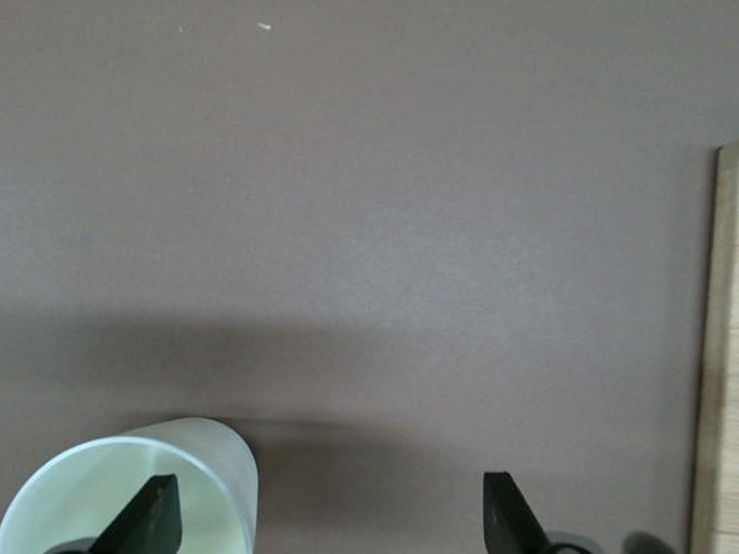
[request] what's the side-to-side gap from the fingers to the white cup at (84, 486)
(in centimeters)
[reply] 8.7 centimeters to the left.
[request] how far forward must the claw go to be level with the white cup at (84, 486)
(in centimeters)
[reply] About 1.4 centimeters.
